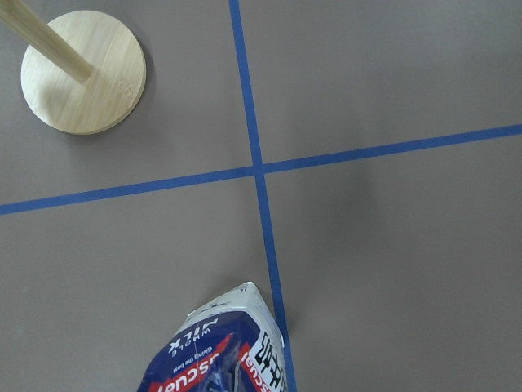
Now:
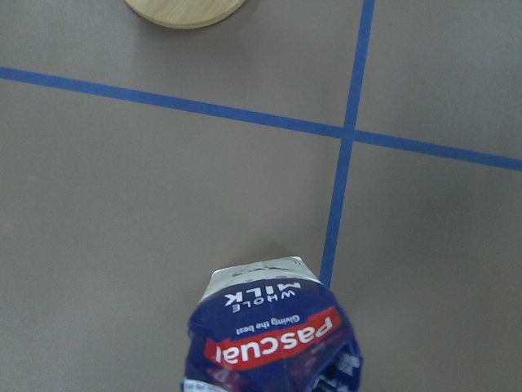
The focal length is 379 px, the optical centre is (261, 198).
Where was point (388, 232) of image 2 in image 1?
[315, 237]
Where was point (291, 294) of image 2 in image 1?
[208, 331]
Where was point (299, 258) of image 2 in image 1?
[250, 282]
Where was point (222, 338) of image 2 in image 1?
[164, 379]
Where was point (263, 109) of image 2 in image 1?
[185, 173]
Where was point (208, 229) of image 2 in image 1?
[172, 282]
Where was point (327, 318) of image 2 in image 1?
[226, 343]
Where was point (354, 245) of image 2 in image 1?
[291, 256]
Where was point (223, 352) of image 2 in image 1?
[164, 388]
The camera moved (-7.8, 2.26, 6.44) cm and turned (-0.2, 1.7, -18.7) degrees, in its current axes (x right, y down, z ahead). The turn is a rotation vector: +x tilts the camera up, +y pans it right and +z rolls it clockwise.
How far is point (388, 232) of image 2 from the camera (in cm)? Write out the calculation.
Match in image 1: (315, 237)
Lens distortion: small
With the camera's turn undone = (315, 237) rotated by (0.2, -1.7, 18.7) degrees = (289, 249)
Disparity in x = 289 − 388 = -99 px
Pixels from centre = 289 − 261 = 28 px
Depth = (focal length × move right − pixels from centre × move ahead) / disparity = (379 × (-7.8) − 28 × 6.44) / (-99) = (-2956.2 − 180.32) / (-99) = -3136.52 / (-99) = 31.7 cm
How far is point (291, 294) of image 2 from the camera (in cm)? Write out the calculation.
Match in image 1: (208, 331)
Lens distortion: small
With the camera's turn undone = (208, 331) rotated by (0.2, -1.7, 18.7) degrees = (157, 304)
Disparity in x = 157 − 291 = -134 px
Pixels from centre = 157 − 261 = -104 px
Depth = (focal length × move right − pixels from centre × move ahead) / disparity = (379 × (-7.8) − (-104) × 6.44) / (-134) = (-2956.2 − (-669.76)) / (-134) = -2286.44 / (-134) = 17.1 cm
